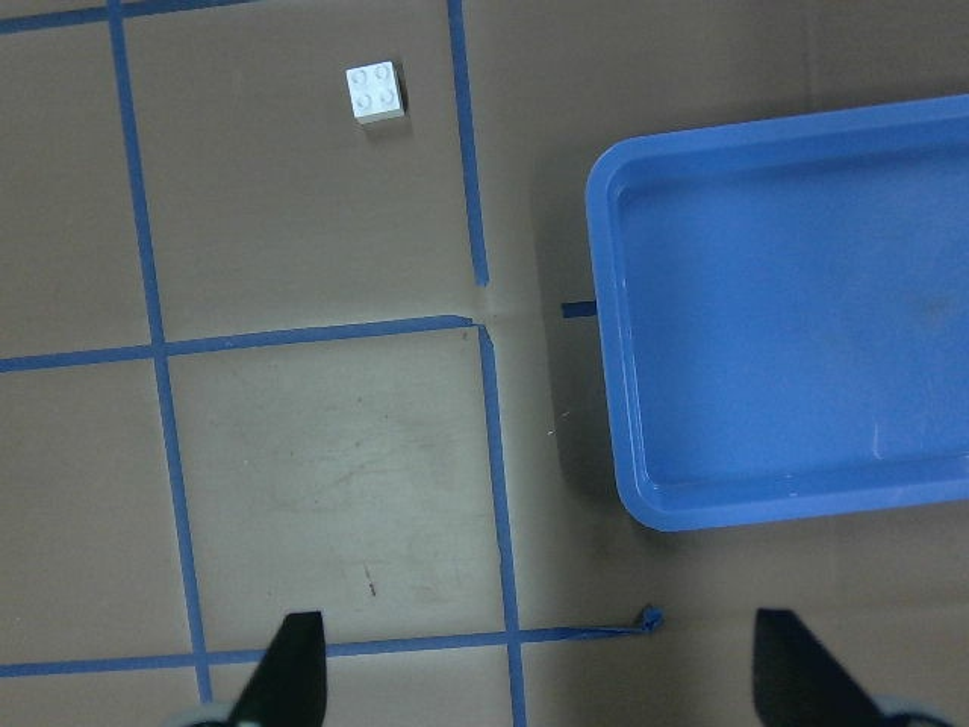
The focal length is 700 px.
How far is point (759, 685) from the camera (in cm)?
14.3
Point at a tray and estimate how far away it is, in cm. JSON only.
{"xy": [782, 258], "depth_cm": 49.3}
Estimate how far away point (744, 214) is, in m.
0.491
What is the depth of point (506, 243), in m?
0.504
